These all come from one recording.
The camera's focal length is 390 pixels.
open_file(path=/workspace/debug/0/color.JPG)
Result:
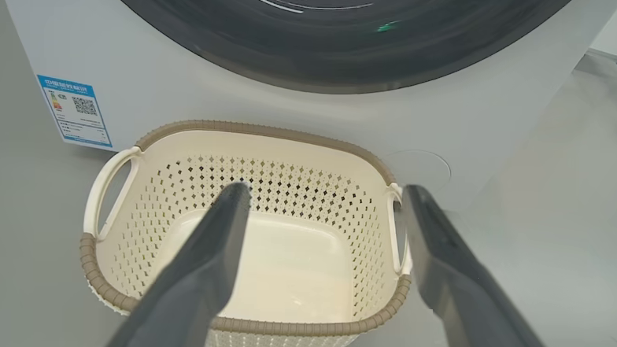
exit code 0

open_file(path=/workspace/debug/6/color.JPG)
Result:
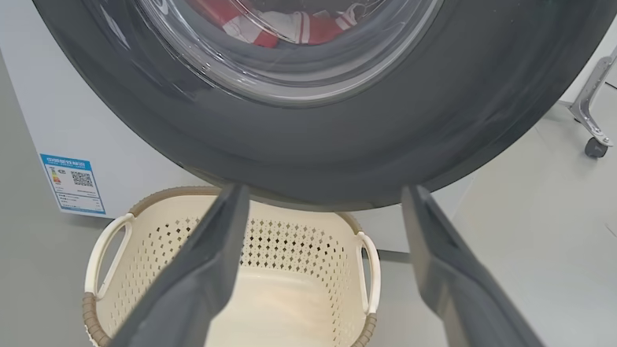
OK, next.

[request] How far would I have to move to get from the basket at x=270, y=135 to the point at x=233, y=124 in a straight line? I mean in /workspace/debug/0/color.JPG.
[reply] 1.8 in.
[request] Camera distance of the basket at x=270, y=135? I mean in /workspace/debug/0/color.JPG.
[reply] 18.2 in.
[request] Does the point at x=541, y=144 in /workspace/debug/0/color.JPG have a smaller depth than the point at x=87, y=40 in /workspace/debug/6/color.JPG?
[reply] No.
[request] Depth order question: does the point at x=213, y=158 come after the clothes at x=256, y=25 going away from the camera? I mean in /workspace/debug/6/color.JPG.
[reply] No.
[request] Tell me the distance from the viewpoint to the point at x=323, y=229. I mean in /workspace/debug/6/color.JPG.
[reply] 21.4 in.
